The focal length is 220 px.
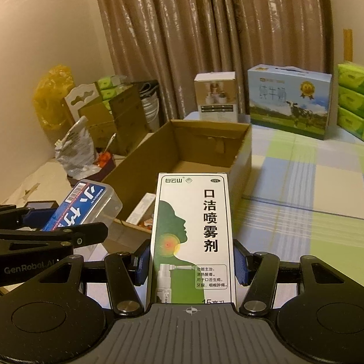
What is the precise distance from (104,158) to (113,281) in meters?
1.196

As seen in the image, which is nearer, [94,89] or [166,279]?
[166,279]

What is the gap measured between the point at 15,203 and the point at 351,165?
5.858 ft

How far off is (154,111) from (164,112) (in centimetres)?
18.1

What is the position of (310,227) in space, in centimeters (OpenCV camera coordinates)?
(25.3, 8.7, 36.5)

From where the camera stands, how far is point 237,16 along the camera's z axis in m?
1.141

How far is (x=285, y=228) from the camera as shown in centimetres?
38.0

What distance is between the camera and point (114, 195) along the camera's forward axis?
7.64 inches

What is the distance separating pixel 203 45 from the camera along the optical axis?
137.5 cm

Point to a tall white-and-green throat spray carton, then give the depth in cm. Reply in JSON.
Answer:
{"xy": [192, 238], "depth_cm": 12.3}

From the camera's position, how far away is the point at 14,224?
0.153m

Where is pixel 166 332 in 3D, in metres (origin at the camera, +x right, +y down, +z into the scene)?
(-0.004, 0.039, 0.046)

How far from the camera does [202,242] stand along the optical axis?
0.395 feet

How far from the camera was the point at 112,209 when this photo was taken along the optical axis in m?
0.191

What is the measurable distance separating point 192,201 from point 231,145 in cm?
40.1

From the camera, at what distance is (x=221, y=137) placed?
0.505 meters

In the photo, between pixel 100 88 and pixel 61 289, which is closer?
pixel 61 289

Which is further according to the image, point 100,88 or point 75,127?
point 100,88
